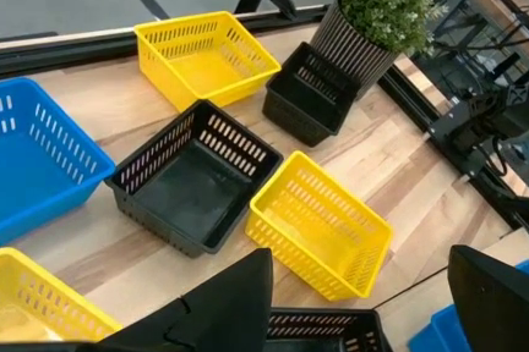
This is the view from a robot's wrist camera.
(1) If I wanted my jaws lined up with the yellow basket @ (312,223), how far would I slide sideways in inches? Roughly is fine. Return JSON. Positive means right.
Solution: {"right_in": -1}
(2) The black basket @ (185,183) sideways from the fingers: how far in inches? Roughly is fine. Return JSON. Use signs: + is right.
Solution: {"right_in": -6}
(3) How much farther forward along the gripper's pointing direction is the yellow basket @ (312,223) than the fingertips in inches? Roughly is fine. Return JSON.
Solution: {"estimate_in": 14}
